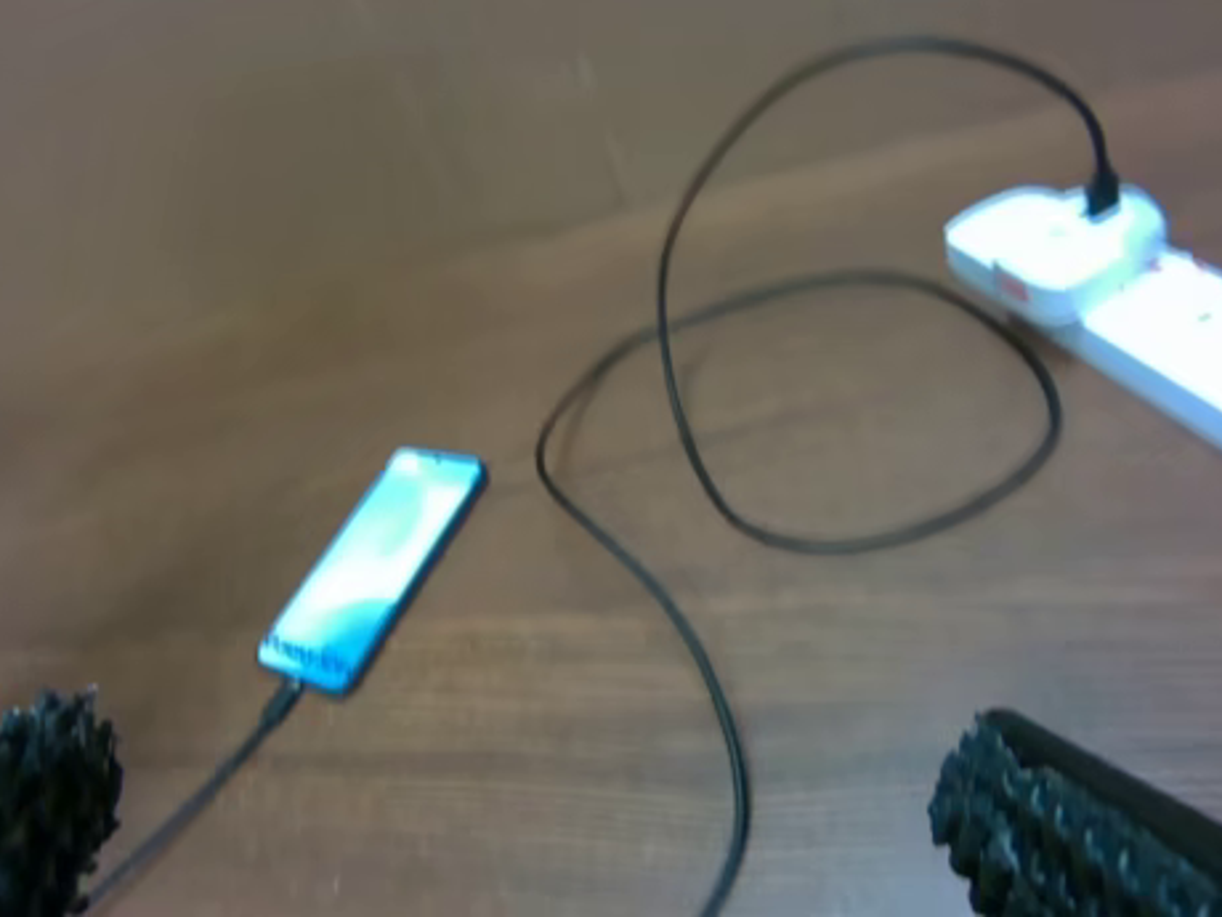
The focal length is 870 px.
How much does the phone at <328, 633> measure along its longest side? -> 6.2 inches
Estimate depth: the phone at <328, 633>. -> 18.5 inches
